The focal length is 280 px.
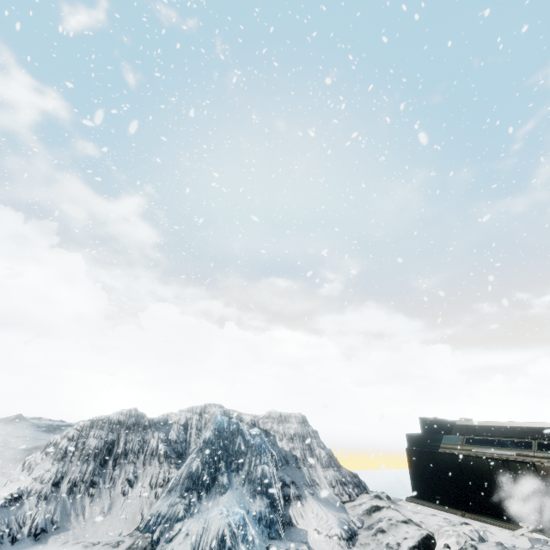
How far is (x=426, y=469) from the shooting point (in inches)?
696

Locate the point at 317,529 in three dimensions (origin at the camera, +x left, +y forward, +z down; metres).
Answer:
(-2.07, 13.35, 12.37)

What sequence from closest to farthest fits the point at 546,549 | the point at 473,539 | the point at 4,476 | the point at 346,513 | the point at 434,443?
the point at 546,549 < the point at 473,539 < the point at 346,513 < the point at 434,443 < the point at 4,476

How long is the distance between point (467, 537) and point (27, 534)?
18.3 m

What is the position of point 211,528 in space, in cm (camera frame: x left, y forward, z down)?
(250, 1088, 1004)

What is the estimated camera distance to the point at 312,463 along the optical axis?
62.0 ft

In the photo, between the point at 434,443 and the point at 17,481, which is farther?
the point at 434,443

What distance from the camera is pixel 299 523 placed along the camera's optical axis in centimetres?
1398

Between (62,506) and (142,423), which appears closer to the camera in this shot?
(62,506)

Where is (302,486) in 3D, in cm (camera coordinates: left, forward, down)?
(-165, 1672, 1288)

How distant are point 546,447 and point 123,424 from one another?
27744 millimetres

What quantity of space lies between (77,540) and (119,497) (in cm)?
267

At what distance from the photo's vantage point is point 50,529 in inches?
469

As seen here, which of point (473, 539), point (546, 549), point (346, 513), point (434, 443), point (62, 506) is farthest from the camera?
point (434, 443)

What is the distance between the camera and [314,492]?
1666cm

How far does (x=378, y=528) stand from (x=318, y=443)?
24.6 ft

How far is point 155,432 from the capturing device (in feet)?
60.4

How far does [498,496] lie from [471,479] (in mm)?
1325

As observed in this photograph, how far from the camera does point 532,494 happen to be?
13328mm

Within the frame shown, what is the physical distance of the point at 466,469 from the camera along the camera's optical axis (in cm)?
1588

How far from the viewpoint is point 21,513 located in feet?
39.5

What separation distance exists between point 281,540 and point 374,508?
581 centimetres

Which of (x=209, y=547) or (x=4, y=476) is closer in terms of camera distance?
(x=209, y=547)
